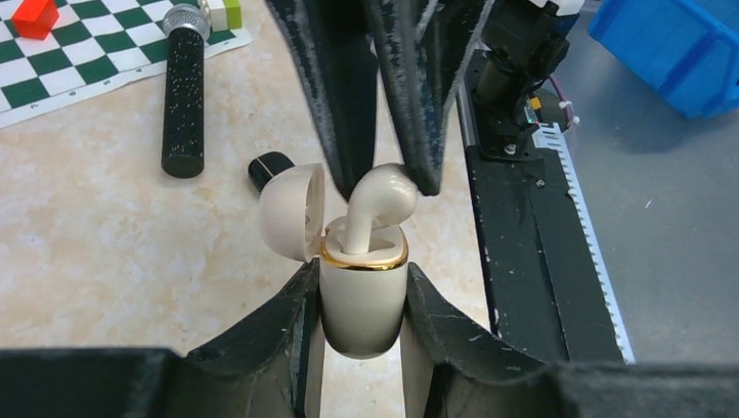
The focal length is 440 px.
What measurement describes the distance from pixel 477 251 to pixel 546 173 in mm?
147

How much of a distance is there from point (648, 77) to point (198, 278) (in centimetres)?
66.4

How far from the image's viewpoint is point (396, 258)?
108 mm

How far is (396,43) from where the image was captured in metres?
0.098

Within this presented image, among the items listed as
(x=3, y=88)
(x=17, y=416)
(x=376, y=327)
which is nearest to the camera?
(x=17, y=416)

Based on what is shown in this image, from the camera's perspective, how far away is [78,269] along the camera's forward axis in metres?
0.368

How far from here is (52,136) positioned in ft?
1.438

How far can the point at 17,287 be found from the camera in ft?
1.151

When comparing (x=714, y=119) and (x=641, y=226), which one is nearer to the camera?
(x=641, y=226)

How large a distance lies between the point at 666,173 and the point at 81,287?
0.651 meters

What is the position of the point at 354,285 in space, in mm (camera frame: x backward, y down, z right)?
(-104, 18, -4)

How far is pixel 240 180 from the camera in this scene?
446mm

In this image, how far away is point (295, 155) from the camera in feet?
1.564

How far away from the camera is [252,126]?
49.1 cm

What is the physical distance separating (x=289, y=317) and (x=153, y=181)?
1.283ft

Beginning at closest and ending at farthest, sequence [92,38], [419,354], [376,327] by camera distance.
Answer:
1. [419,354]
2. [376,327]
3. [92,38]

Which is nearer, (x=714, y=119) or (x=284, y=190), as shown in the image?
(x=284, y=190)

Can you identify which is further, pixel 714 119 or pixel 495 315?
pixel 714 119

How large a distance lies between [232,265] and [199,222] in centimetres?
5.6

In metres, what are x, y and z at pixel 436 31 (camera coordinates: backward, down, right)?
(-0.113, -0.045, 0.017)

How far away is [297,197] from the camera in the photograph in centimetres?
11.4

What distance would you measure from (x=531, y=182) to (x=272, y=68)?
13.34 inches

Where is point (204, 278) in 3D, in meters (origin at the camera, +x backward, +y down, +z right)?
(-0.383, 0.061, -0.145)
